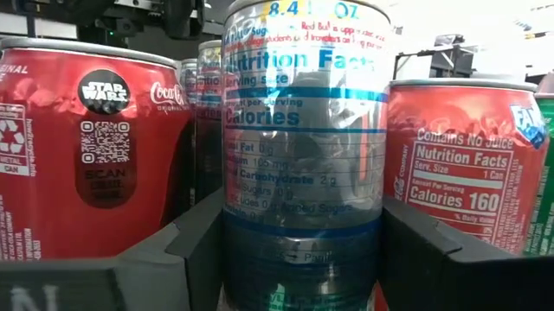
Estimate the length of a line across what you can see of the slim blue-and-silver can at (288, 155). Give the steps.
Actual size ≈ 4.5 cm
Edge pixels: (223, 155), (383, 155)
Size in the image = 383 - 223 = 160 px
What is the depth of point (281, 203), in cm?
7.1
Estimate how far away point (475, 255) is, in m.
0.06
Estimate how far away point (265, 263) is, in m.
0.07
